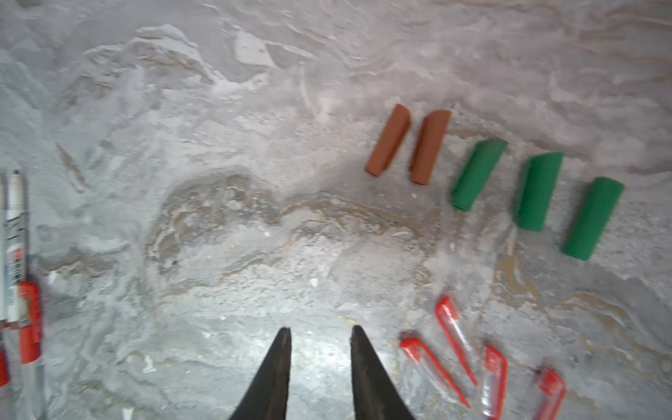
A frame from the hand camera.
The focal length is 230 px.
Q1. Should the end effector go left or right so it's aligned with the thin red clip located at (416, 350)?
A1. right

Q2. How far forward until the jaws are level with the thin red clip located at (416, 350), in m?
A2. 0.036

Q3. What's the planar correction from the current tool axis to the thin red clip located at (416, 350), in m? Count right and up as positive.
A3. [0.061, -0.059]

